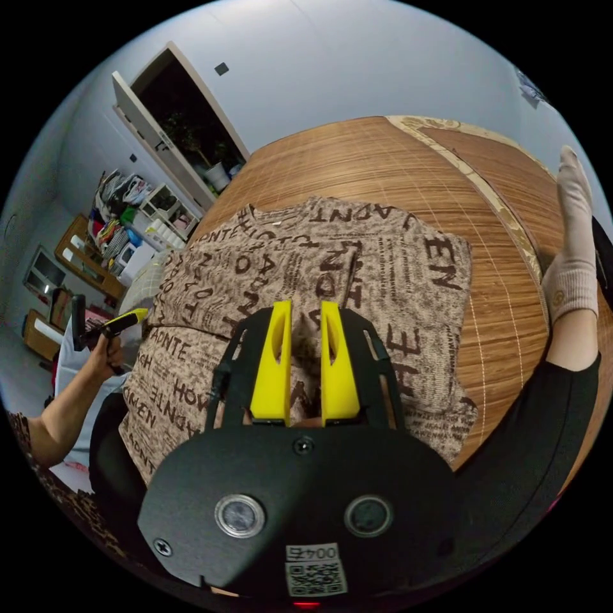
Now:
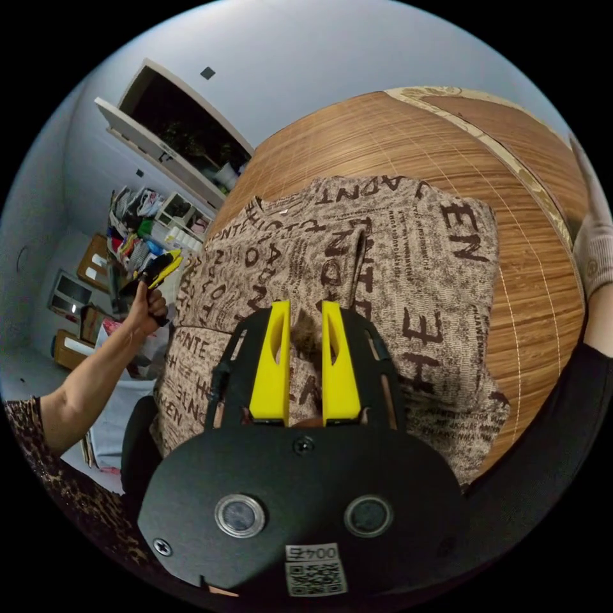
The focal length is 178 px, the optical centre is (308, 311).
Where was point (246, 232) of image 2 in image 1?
[236, 237]
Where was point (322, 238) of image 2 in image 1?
[317, 254]
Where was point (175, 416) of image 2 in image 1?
[148, 418]
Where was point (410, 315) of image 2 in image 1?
[393, 330]
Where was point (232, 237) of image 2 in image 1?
[220, 241]
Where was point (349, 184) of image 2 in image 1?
[343, 207]
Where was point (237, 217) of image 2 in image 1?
[228, 222]
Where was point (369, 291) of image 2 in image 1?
[357, 307]
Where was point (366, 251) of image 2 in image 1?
[356, 271]
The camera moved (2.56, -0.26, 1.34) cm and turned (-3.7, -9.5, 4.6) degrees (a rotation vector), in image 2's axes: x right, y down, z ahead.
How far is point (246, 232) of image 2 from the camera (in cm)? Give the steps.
Same point in image 1: (236, 237)
Lens distortion: too large to triangulate
Estimated depth: about 35.8 cm
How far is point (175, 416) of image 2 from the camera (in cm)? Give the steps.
Same point in image 1: (148, 418)
Lens distortion: too large to triangulate
Estimated depth: about 28.9 cm
